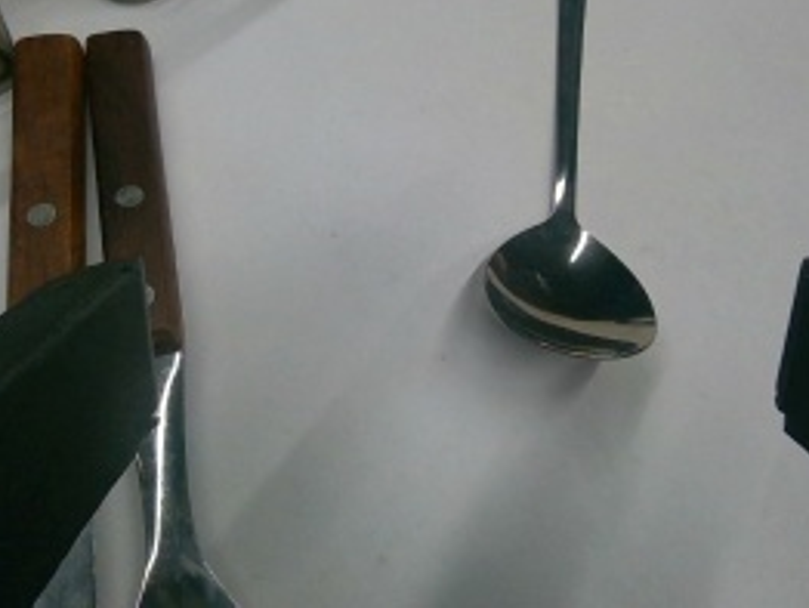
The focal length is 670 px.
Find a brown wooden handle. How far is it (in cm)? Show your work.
Position in the image: (47, 192)
Opposite edges: (13, 169), (81, 169)
Apparent span = 81 − 13 = 68 px
True span ≈ 1.4 cm
Depth = focal length × true span / apparent span = 670 × 1.4 / 68 = 13.8 cm
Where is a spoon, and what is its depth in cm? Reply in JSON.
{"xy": [566, 294], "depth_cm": 14.3}
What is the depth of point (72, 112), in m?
0.160
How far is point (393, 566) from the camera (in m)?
0.119
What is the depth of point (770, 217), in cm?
18.1
